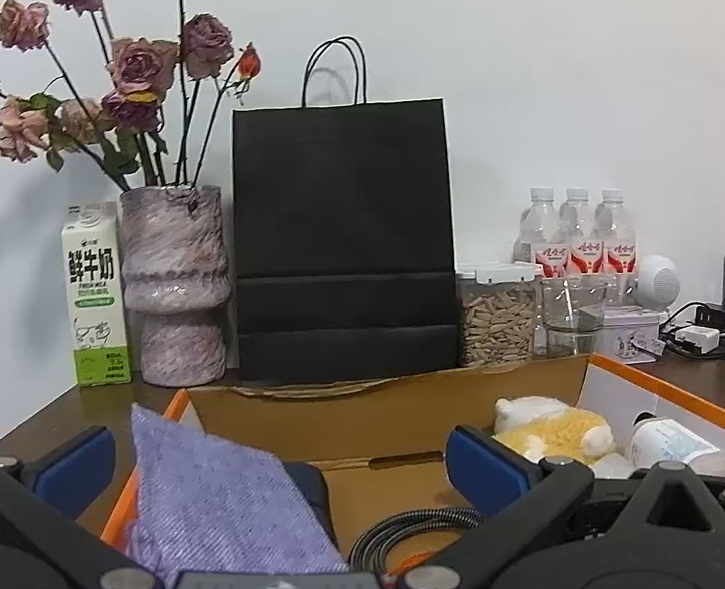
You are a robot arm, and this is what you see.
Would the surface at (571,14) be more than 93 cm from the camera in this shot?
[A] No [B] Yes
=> [A]
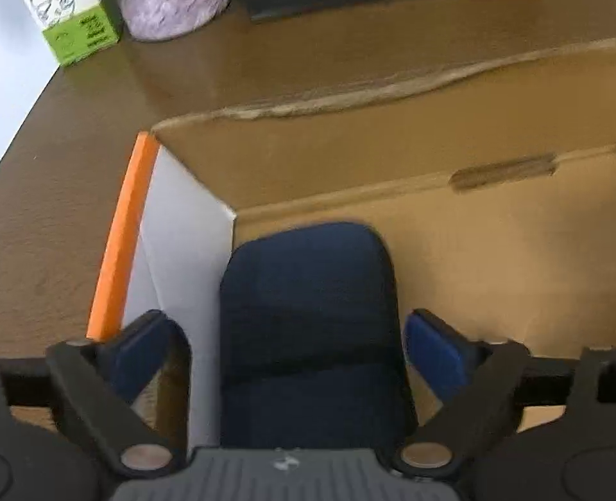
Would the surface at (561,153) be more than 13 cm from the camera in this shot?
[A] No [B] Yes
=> [B]
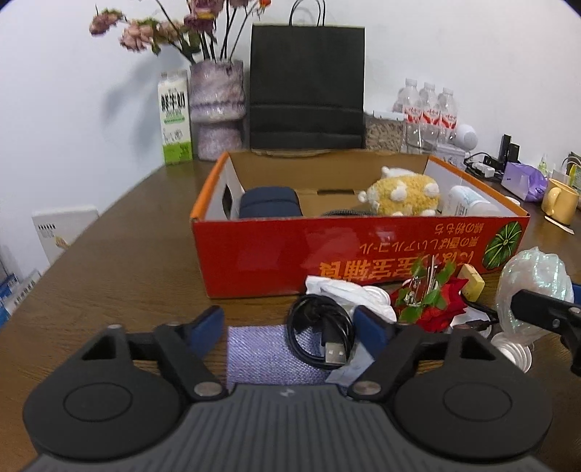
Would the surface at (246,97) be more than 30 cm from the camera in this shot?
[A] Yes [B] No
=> [A]
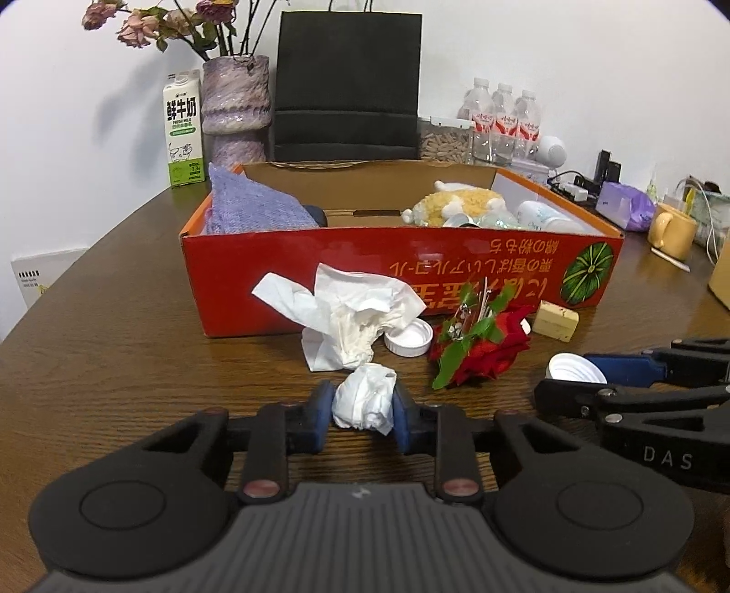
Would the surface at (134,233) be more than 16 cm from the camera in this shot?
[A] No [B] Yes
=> [B]
